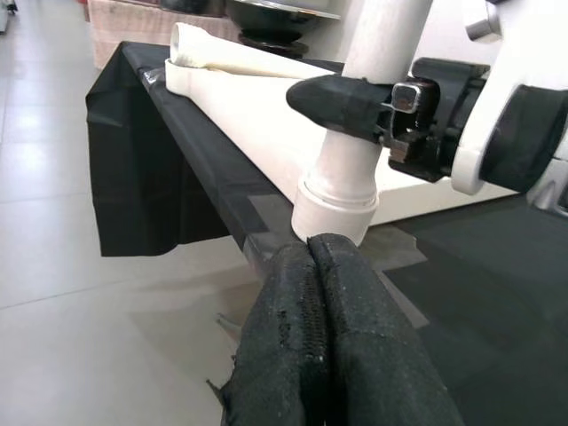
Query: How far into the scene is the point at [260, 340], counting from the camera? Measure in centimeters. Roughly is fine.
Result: Depth: 6cm.
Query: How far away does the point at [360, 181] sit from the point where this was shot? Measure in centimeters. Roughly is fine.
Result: About 22cm from the camera.
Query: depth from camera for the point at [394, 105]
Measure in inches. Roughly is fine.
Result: Looks like 7in.
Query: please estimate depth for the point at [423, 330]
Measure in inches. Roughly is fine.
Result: About 8in.
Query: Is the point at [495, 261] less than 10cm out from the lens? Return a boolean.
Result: False
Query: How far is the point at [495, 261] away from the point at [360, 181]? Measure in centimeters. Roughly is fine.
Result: ~16cm
